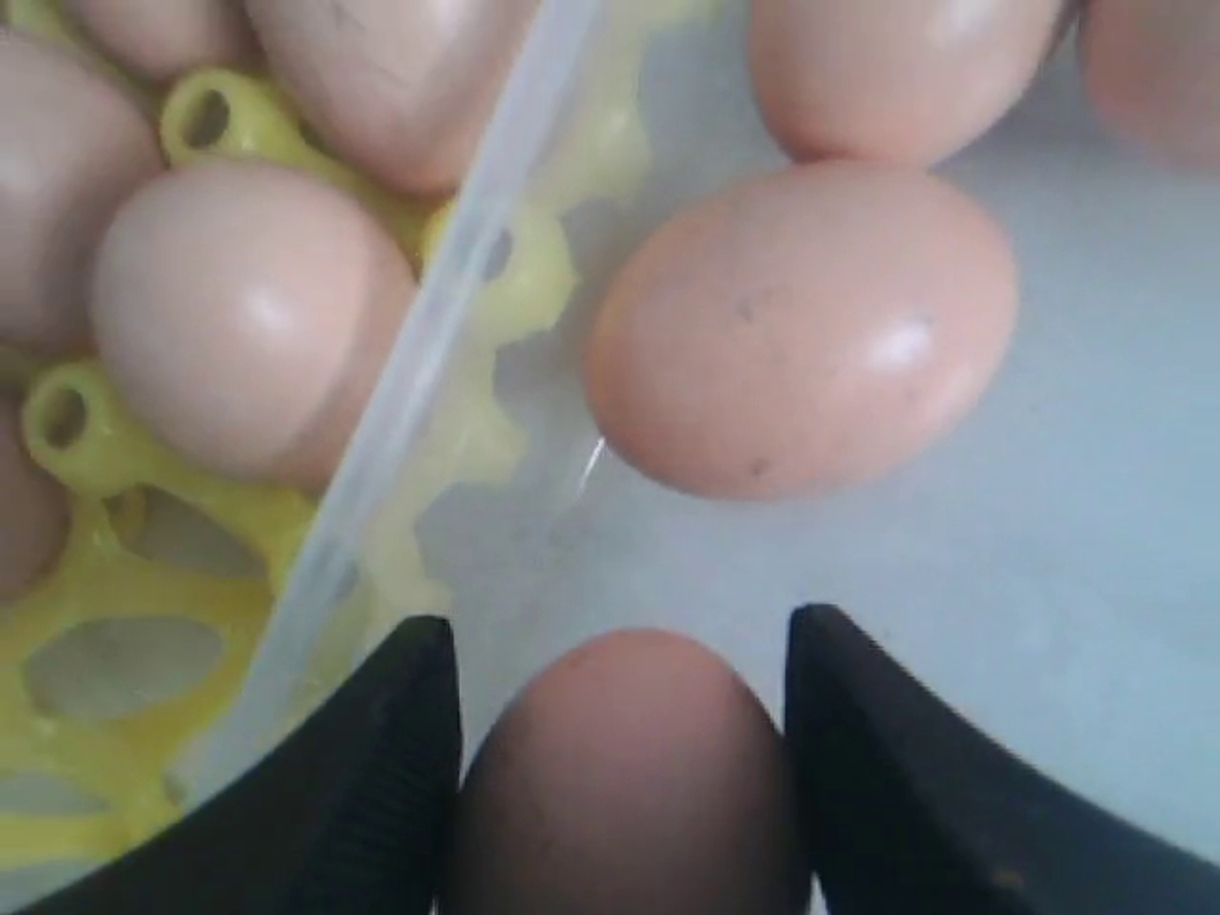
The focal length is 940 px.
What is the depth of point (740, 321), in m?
0.112
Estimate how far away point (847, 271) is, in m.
0.110
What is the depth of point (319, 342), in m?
0.111
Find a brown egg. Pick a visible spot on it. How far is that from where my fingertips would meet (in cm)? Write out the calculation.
Where the fingertips would meet: pixel (619, 683), depth ≈ 12.0 cm
Brown egg: pixel (252, 294), depth ≈ 10.9 cm
Forward = object depth − fingertip depth = 10.9 − 12.0 = -1.1 cm
Right of the fingertips ≈ -4.3 cm
Down from the fingertips ≈ -4.8 cm
Distance = √(forward² + right² + down²) = √((-1.1)² + (-4.3)² + (-4.8)²) = 6.5 cm
